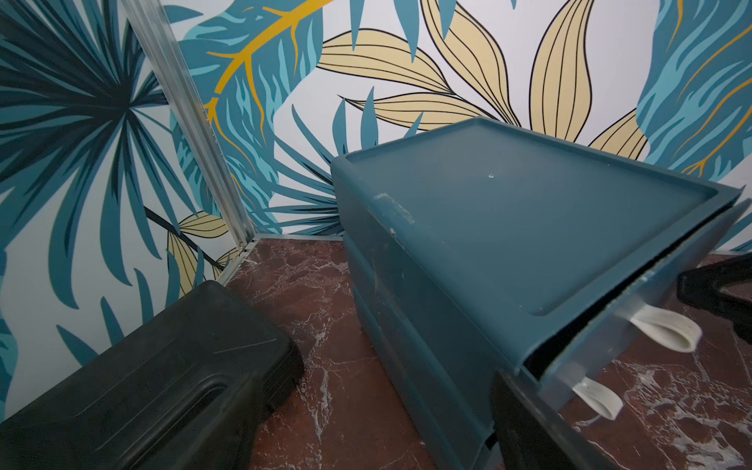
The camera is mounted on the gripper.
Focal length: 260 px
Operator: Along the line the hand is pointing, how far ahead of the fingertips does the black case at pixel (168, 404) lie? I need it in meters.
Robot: 0.090
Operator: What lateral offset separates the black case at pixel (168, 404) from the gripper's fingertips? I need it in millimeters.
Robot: 194 left
